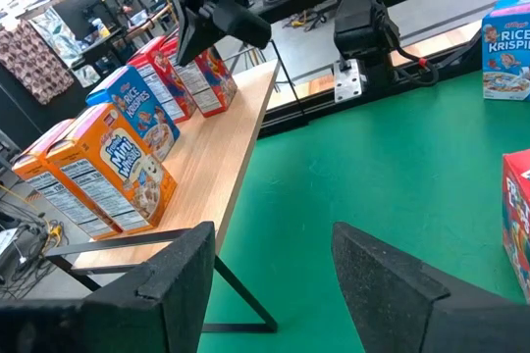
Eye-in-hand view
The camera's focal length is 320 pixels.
> Would moving right or moving left take the gripper away from the blue box at [123, 89]?
right
> Do your fingertips sit left of the red box at [204, 75]?
no
> Horizontally, does moving the gripper right lead toward the orange box at [40, 173]?
no
> To drag the orange box at [40, 173] across to the blue box at [123, 89], does it go up or down in the image?
up
> For reaching the orange box at [40, 173], does the red box at [204, 75] go up or down in the picture?
down
> How does the red box at [204, 75] compare with the orange box at [40, 173] in distance from the camera? Answer farther or closer.
farther
